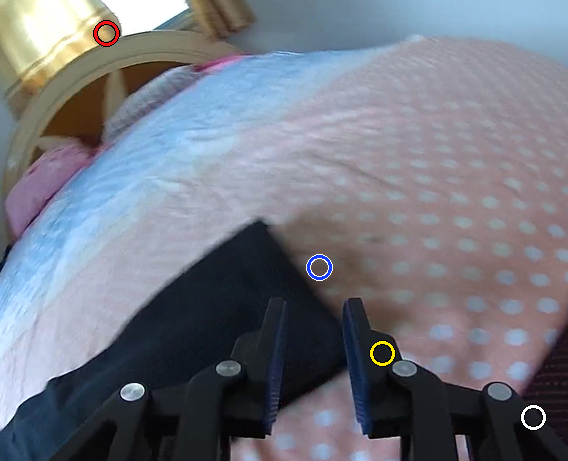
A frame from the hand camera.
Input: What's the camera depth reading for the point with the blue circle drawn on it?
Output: 0.207m
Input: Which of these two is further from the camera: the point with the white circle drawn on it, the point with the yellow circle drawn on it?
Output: the point with the yellow circle drawn on it
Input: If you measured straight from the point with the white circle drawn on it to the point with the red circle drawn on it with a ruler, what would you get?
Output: 2.098m
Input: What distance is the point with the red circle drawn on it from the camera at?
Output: 1.385m
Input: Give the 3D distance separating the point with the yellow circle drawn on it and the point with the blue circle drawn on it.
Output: 0.127m
